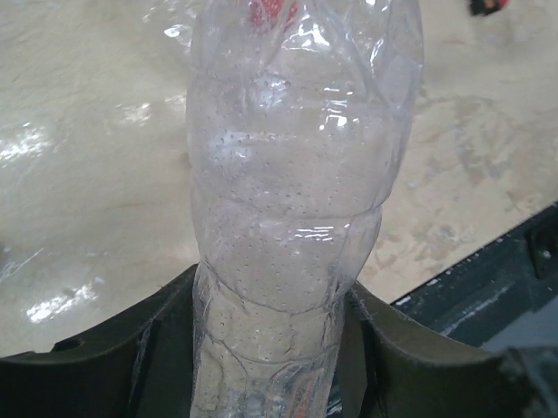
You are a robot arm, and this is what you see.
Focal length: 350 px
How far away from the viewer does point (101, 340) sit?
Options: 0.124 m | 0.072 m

0.072 m

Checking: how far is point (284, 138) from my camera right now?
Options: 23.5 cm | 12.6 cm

12.6 cm

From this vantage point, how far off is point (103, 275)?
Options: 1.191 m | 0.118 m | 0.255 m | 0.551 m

0.255 m

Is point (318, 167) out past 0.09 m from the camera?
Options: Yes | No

Yes

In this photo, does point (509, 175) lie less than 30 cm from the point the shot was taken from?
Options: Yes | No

No

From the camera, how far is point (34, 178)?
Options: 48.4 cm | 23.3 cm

23.3 cm

